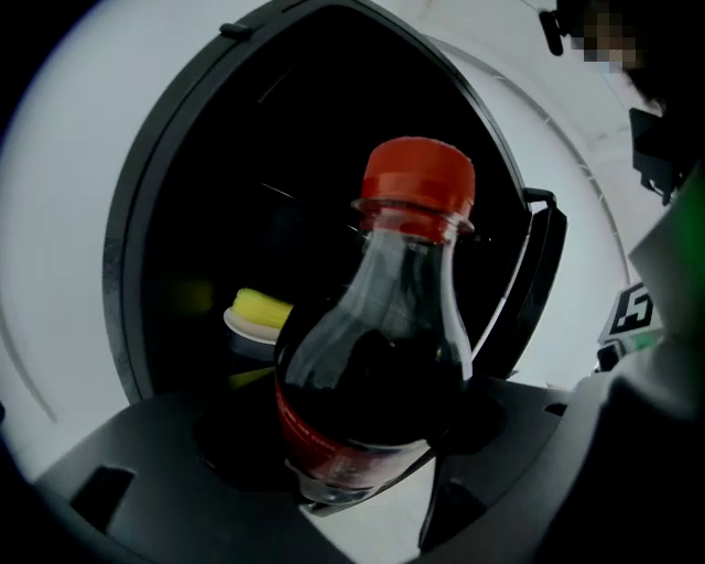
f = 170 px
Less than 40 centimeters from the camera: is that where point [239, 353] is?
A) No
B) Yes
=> B
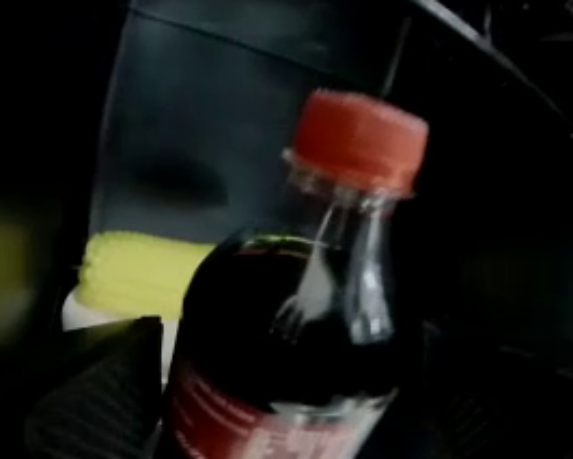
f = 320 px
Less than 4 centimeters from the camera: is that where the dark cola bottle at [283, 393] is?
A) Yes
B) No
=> B
